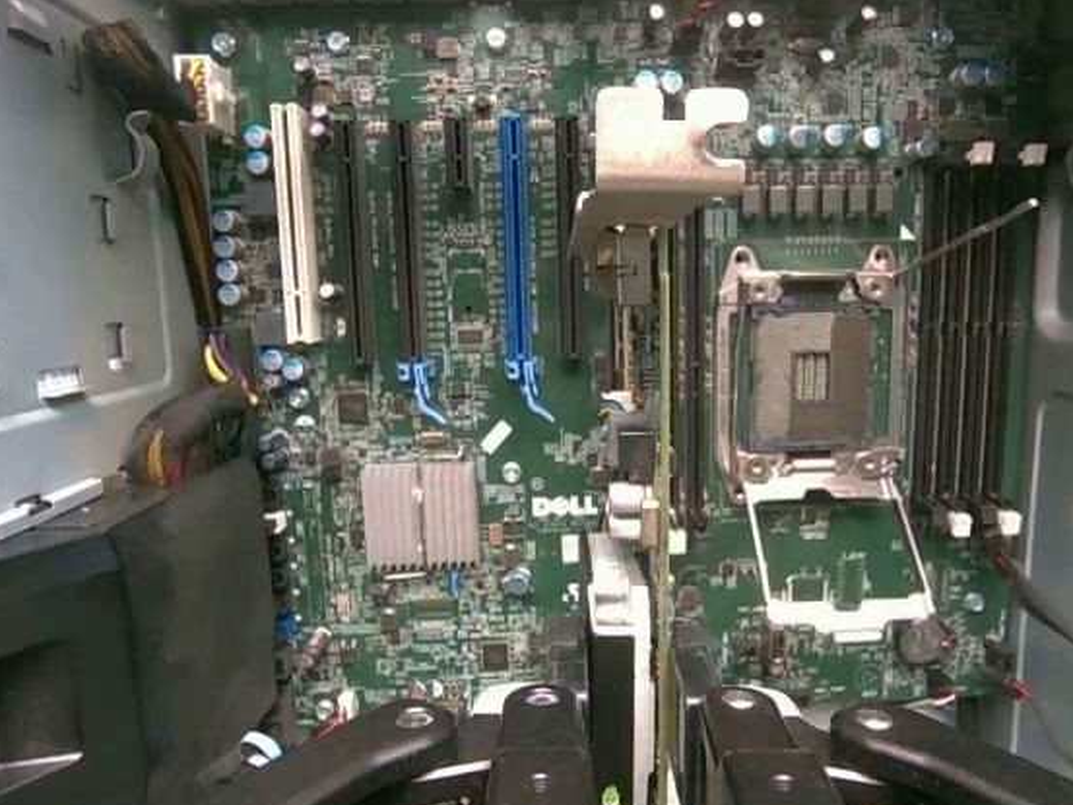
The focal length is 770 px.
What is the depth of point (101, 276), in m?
0.230
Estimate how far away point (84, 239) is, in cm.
22.2
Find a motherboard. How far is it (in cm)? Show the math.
Location: (462, 385)
Edges: (259, 375), (1025, 316)
Size in pixels = √((1025 − 259)² + (375 − 316)²) = 768 px
Actual size ≈ 30.6 cm
Depth = focal length × actual size / size in pixels = 770 × 30.6 / 768 = 30.7 cm
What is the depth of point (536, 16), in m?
0.284
